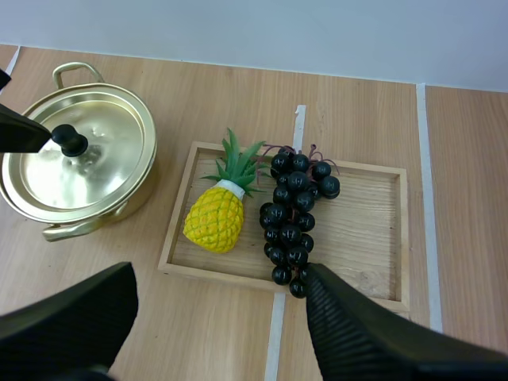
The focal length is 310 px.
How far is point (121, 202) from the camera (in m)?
0.306
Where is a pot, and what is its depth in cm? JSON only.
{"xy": [92, 176], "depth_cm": 31.2}
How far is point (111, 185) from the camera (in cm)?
31.0
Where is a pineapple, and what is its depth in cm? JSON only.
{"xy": [214, 220], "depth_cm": 30.0}
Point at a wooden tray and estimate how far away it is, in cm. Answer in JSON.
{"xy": [359, 234], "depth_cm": 34.9}
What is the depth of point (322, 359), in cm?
9.4
